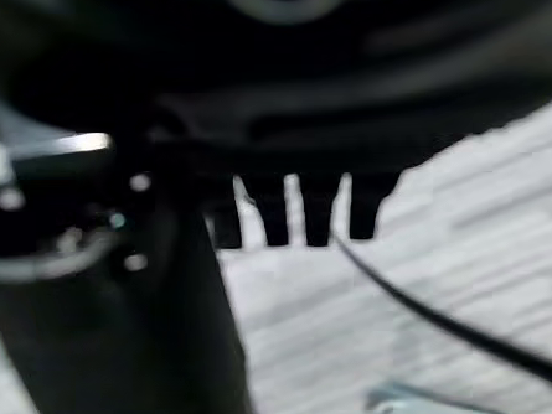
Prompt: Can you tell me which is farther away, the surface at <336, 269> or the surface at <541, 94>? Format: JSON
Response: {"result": "surface at <336, 269>"}

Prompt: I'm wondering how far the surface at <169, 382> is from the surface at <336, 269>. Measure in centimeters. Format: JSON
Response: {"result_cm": 60.4}

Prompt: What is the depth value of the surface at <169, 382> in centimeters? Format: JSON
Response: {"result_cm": 5.8}

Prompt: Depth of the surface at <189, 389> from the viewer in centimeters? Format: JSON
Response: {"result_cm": 6.0}

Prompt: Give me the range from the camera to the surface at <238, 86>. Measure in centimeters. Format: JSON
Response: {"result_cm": 5.2}

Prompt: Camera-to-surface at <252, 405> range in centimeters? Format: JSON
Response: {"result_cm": 7.8}

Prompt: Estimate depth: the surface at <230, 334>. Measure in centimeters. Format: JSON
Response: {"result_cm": 6.8}

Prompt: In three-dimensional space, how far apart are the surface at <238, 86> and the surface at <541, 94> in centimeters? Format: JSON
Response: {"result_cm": 4.5}

